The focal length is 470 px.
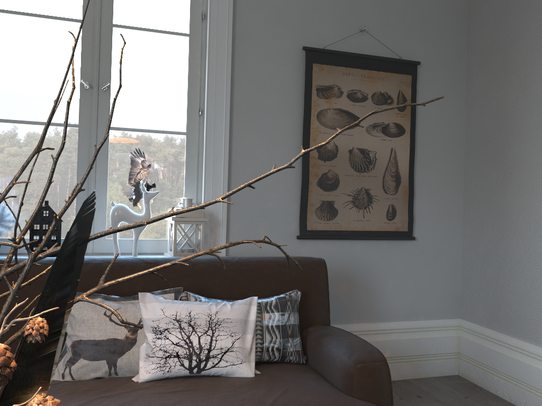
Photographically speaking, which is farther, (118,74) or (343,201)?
(343,201)

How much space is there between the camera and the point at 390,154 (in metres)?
2.92

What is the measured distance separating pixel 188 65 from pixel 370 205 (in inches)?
53.4

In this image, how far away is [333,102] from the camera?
281 centimetres

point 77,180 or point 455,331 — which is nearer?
point 77,180

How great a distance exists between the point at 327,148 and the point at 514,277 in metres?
1.30

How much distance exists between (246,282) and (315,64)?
1410 millimetres

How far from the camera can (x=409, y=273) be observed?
300 cm

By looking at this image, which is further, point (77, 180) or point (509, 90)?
point (509, 90)

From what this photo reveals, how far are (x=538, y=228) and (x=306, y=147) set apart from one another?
1.34 m

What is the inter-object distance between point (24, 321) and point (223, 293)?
0.77 meters

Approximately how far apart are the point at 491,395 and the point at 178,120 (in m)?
2.40

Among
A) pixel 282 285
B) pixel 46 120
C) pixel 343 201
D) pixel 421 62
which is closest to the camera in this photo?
pixel 282 285

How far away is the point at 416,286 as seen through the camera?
119 inches

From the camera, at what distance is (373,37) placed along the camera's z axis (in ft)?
9.62

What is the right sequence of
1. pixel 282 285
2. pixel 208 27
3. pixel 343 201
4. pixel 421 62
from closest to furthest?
pixel 282 285
pixel 208 27
pixel 343 201
pixel 421 62

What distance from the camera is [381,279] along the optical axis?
294 cm

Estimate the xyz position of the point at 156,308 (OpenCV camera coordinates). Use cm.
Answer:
(-42, 39, 170)

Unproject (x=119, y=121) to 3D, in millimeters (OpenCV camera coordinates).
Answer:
(-822, -424, 2544)

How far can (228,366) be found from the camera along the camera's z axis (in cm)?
168

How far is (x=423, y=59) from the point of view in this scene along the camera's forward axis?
3.04 metres

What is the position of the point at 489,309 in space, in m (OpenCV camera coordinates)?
(1.33, 0.67, 2.86)

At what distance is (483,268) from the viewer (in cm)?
292
